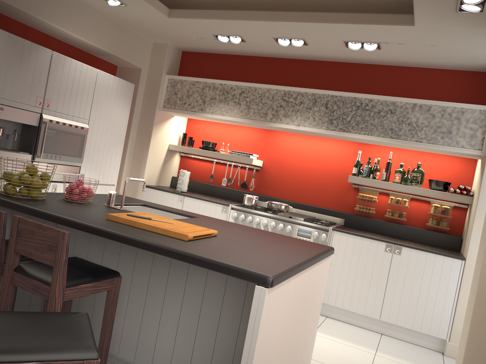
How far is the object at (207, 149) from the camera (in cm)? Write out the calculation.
Edges: (199, 147), (217, 150)
Physical size ≈ 26.7 cm
Apparent size = √((217 − 199)² + (150 − 147)²) = 18 px
Focal length ≈ 420 px
Distance from the camera = focal length × physical size ÷ apparent size = 420 × 26.7 ÷ 18 = 623.0 cm
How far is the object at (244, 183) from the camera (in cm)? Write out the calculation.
Edges: (247, 167), (246, 189)
Physical size ≈ 32.0 cm
Apparent size = √((247 − 246)² + (189 − 167)²) = 22 px
Distance from the camera = focal length × physical size ÷ apparent size = 420 × 32.0 ÷ 22 = 610.9 cm
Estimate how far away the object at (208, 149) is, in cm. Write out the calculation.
Edges: (198, 147), (217, 150)
Physical size ≈ 27.1 cm
Apparent size = √((217 − 198)² + (150 − 147)²) = 19 px
Distance from the camera = focal length × physical size ÷ apparent size = 420 × 27.1 ÷ 19 = 599.1 cm
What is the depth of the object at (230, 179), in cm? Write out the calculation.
Edges: (232, 163), (230, 184)
Physical size ≈ 30.5 cm
Apparent size = √((232 − 230)² + (184 − 163)²) = 21 px
Distance from the camera = focal length × physical size ÷ apparent size = 420 × 30.5 ÷ 21 = 610.0 cm
